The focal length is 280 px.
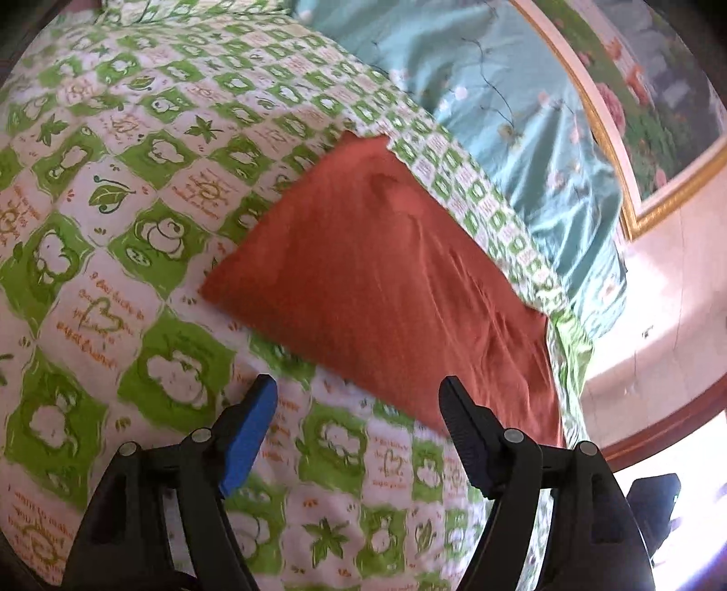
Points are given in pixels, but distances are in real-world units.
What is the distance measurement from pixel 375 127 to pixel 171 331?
0.360 metres

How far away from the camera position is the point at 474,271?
33.8 centimetres

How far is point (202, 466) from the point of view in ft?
0.190

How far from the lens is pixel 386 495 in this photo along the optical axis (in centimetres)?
13.1

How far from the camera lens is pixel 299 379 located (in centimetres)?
13.0

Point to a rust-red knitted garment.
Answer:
(391,277)

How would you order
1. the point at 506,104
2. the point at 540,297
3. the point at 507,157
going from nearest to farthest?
1. the point at 506,104
2. the point at 507,157
3. the point at 540,297

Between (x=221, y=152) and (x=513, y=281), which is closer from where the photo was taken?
(x=221, y=152)

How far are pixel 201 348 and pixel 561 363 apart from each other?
2.510ft

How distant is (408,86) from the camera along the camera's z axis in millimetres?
399

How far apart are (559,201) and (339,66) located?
525 millimetres

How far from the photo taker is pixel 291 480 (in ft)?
0.337

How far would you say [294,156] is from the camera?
0.205 metres

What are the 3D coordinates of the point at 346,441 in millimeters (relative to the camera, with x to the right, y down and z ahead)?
(-6, 69, 132)

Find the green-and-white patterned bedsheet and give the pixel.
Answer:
[114,191]

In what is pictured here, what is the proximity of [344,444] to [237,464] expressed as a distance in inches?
2.85

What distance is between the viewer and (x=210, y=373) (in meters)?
0.101

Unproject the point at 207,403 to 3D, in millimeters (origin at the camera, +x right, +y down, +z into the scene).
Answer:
(-59, 38, 94)

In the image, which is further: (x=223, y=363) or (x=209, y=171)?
(x=209, y=171)
